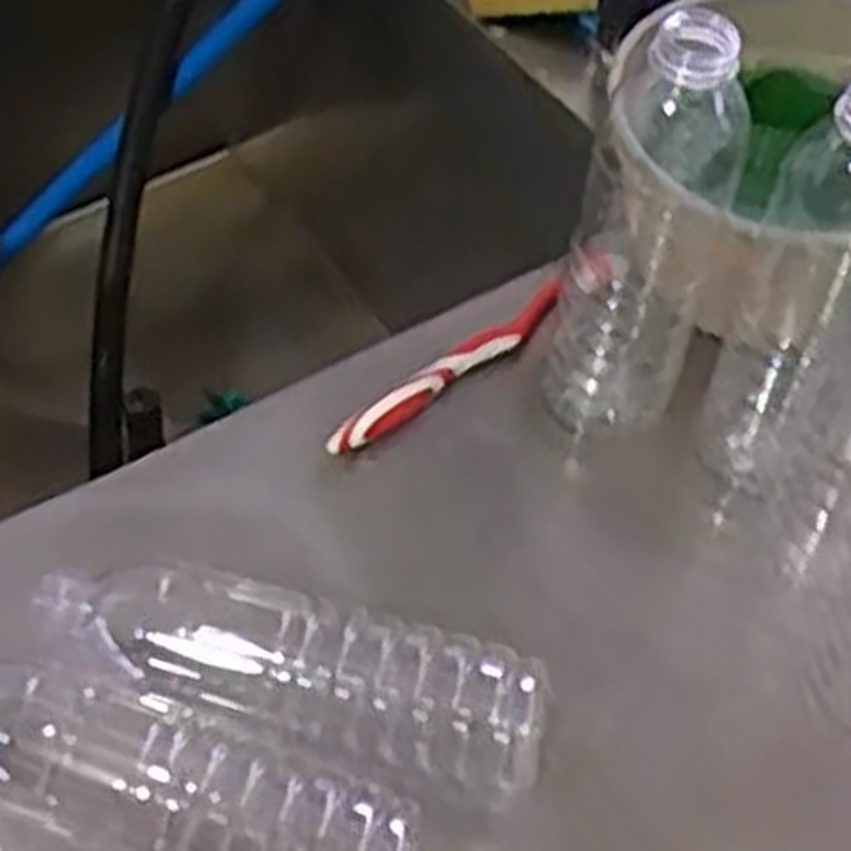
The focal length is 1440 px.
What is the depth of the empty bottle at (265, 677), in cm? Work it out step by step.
Endpoints: (43, 581), (538, 745)
Physical size: about 20.9 cm
Size in pixels = sqrt((538 - 43)^2 + (745 - 581)^2) = 521 px
Depth = focal length * physical size / size in pixels = 1440 * 20.9 / 521 = 57.8 cm
